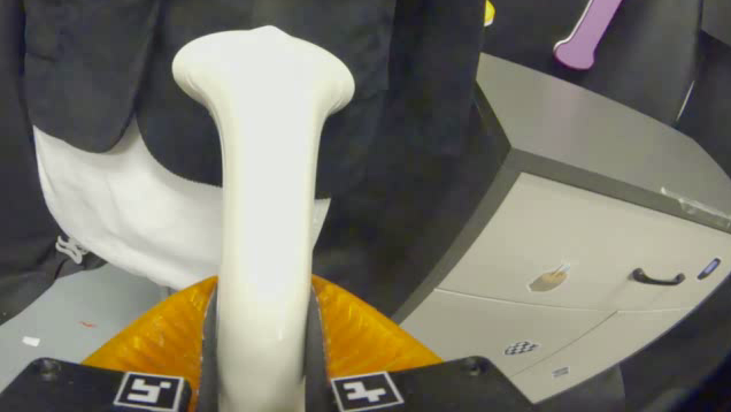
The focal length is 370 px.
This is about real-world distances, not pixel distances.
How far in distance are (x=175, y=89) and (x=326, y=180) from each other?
0.142 m

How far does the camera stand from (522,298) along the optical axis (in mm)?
322

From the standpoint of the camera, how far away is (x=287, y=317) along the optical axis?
115 millimetres

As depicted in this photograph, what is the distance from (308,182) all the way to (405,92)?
0.188 meters

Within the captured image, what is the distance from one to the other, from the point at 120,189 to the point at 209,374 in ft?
0.940

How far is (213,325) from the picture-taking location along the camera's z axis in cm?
10.6

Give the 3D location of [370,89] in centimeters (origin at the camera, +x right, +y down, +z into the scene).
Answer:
(0.6, -9.5, 25.5)

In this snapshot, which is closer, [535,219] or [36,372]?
[36,372]

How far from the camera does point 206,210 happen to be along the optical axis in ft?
0.980

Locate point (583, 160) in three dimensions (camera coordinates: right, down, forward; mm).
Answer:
(159, -25, 229)

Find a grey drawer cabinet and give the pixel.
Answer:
(591, 219)

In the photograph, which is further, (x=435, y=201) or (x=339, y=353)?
(x=435, y=201)

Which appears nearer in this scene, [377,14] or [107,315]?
[377,14]

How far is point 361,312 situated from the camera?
124 mm

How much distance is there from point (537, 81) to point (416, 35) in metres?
0.221

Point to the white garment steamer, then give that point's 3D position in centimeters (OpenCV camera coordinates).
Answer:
[266, 196], at (-3.5, -0.4, 12.7)

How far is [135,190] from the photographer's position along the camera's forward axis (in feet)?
0.948

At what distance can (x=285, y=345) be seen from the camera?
0.109 m

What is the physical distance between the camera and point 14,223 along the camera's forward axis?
2.687 feet
